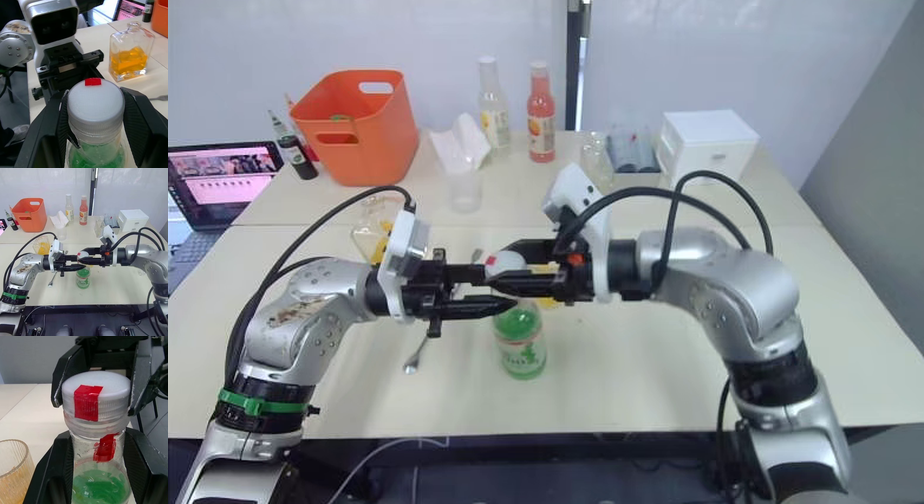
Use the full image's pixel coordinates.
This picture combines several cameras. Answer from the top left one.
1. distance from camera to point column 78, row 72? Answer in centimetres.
15.3 cm, roughly.
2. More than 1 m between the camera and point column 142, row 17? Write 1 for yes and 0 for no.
0
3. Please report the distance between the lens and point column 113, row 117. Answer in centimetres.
Roughly 7.7 cm.
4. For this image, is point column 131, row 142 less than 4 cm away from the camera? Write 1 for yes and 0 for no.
0
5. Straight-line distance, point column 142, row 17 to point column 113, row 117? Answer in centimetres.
It comes to 77.3 cm.
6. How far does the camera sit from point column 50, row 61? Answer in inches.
It's 5.3 in away.
